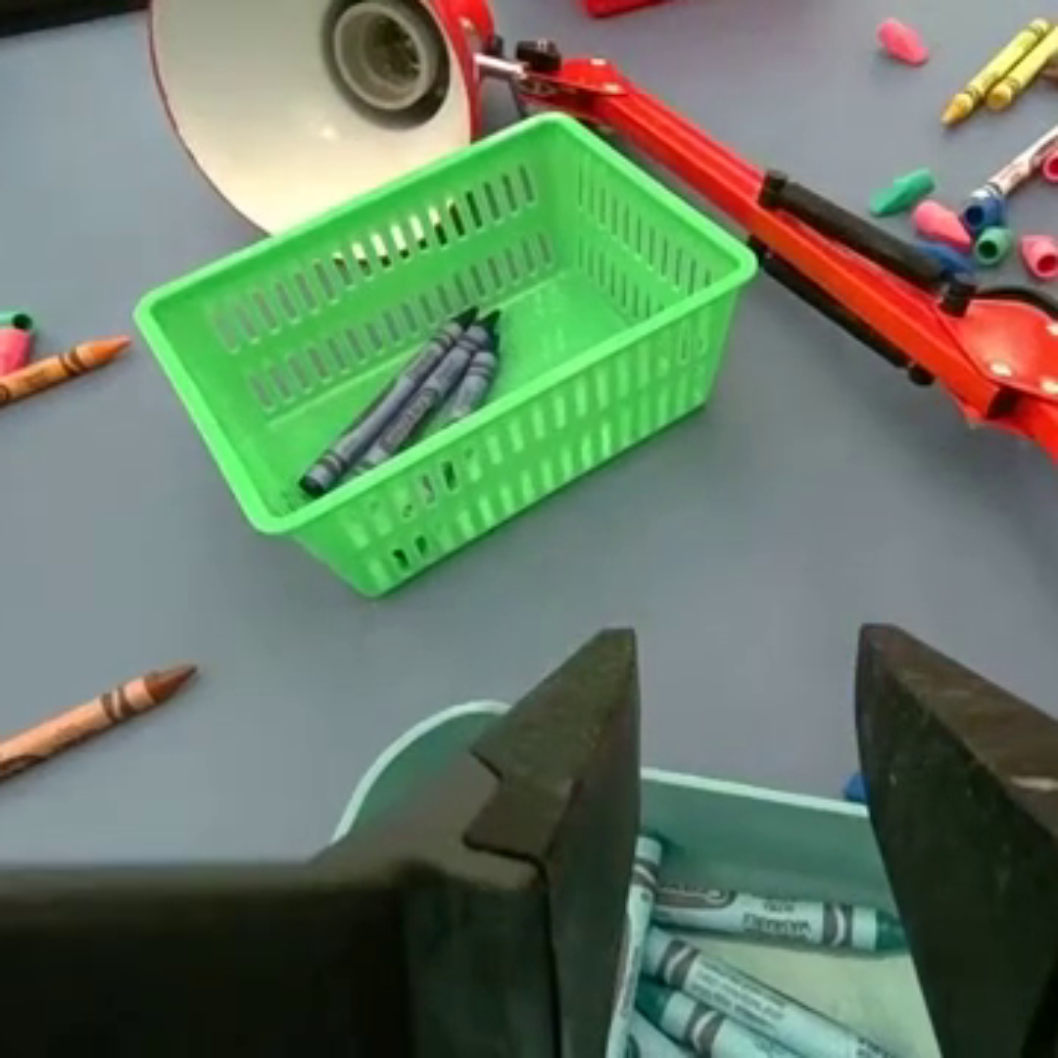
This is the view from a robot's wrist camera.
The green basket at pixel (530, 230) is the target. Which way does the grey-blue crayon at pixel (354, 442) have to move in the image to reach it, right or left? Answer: Right
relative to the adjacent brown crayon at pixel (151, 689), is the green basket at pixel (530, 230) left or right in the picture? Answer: Right
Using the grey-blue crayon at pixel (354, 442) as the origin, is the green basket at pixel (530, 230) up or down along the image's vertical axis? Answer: Up
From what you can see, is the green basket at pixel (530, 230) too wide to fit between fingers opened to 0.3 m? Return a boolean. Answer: False
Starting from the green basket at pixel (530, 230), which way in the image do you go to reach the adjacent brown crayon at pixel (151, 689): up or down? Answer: Down
